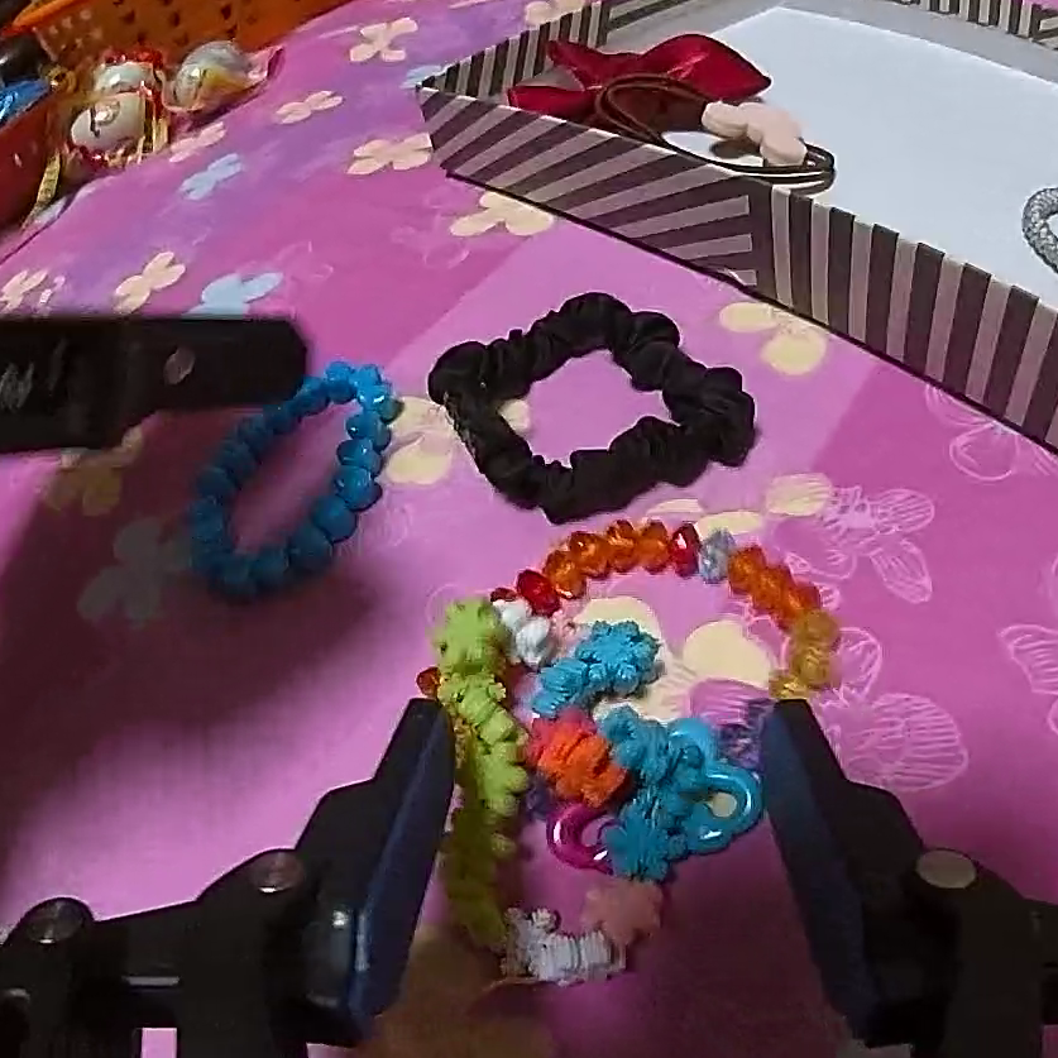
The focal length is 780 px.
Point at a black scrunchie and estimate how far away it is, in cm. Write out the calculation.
Position in the image: (709, 427)
Edges: (472, 456), (700, 363)
Span in the image = √((700 − 472)² + (456 − 363)²) = 246 px
Actual span ≈ 5.6 cm
Distance from the camera = focal length × actual span / span in the image = 780 × 5.6 / 246 = 17.8 cm
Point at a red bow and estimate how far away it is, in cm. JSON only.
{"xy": [702, 62], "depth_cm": 25.0}
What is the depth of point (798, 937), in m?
0.109
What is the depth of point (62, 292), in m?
0.288
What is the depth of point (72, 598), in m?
0.176
